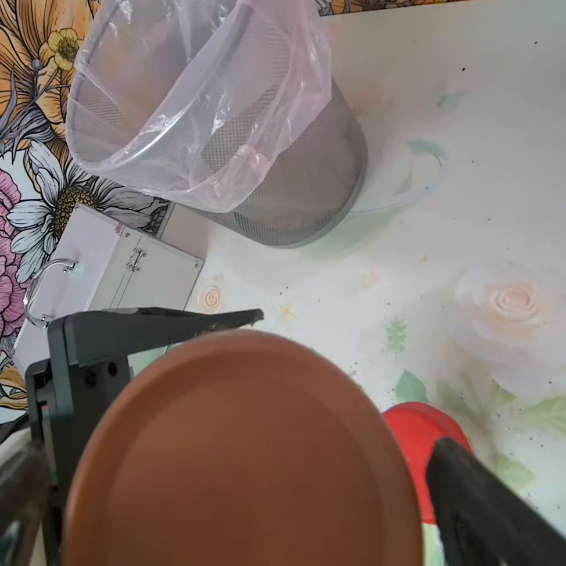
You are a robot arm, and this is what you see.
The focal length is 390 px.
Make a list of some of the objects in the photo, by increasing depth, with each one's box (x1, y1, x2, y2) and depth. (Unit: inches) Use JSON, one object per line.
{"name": "red round object", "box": [383, 402, 472, 524], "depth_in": 10.7}
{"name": "white box", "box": [13, 205, 203, 378], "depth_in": 20.6}

